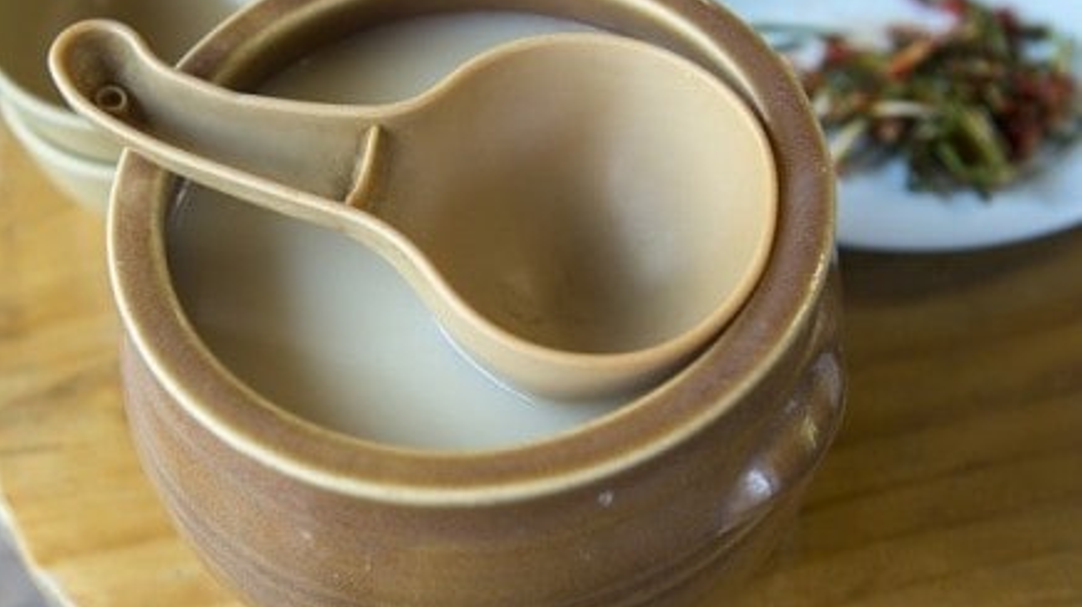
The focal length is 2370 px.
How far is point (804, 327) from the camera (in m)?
0.593
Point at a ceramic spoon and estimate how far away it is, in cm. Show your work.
Pixel: (493, 190)
Opposite edges: (55, 80), (767, 250)
Span in the image = sqrt((767 - 55)^2 + (250 - 80)^2) = 732 px
Real span ≈ 19.7 cm
Distance from the camera = focal length * real span / span in the image = 2370 * 19.7 / 732 = 63.8 cm
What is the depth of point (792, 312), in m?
0.587
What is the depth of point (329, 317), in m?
0.629
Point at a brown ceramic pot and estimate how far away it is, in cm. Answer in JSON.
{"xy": [528, 503], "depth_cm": 56.8}
